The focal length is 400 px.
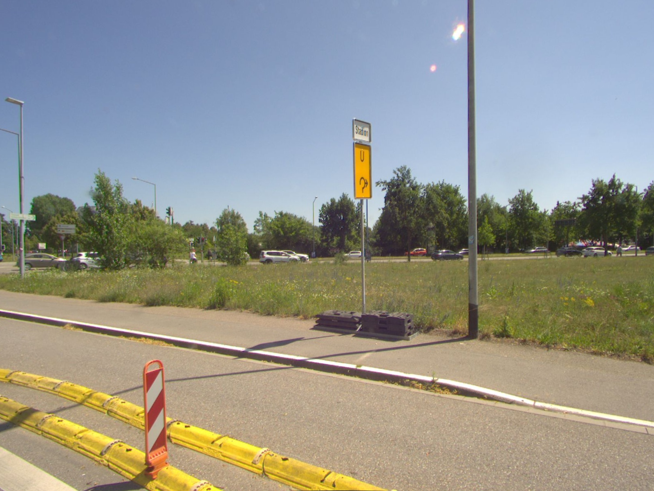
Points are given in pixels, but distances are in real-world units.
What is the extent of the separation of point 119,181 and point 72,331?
19.4m

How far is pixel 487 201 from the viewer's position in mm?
78345

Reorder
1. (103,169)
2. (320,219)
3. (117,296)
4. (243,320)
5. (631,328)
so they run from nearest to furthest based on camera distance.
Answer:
(631,328) < (243,320) < (117,296) < (103,169) < (320,219)

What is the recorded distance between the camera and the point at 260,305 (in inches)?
367

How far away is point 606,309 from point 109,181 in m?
25.6

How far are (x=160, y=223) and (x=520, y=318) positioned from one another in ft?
87.2

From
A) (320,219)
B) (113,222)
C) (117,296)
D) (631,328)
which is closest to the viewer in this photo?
(631,328)

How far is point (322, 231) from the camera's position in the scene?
71550 mm

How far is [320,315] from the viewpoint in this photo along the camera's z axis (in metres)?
8.31

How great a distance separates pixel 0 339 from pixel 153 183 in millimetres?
47391

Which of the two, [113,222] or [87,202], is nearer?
[87,202]

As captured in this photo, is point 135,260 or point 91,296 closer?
point 91,296

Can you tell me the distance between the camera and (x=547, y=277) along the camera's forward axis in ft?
66.8

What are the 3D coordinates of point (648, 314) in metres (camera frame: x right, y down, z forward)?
(6.43, 1.32, 7.82)

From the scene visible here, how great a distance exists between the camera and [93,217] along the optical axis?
24834mm

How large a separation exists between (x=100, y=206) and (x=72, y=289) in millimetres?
13290

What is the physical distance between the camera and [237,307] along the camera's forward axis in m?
9.69

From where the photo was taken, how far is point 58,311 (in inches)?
402

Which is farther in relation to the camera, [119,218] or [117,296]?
[119,218]

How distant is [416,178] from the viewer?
4666 cm

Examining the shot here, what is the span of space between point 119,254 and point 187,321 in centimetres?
1987

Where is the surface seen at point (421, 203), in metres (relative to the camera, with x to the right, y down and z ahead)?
(10.59, -4.45, 44.71)

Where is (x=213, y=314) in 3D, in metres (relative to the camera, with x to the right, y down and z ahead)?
(-2.56, 1.49, 9.09)
